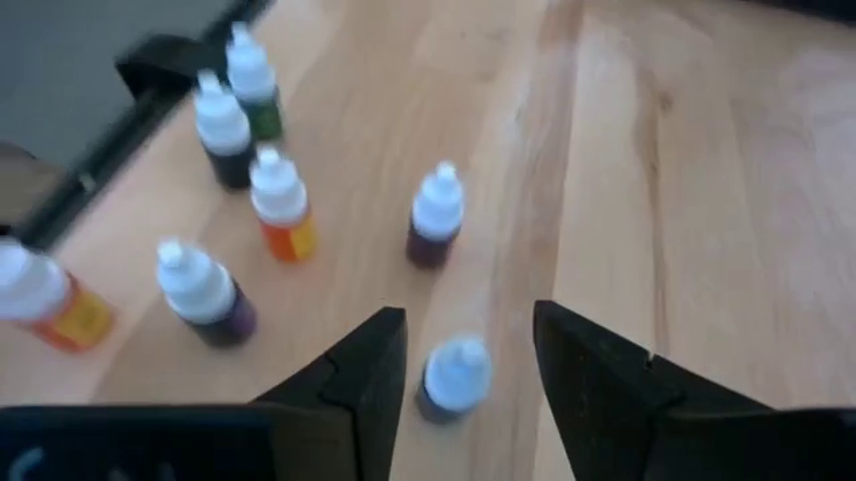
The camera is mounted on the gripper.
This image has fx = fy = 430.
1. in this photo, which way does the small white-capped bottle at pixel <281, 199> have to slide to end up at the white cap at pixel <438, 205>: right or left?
right
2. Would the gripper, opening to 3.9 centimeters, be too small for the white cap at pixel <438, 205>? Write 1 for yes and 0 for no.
0
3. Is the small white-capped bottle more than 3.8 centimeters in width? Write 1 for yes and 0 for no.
0
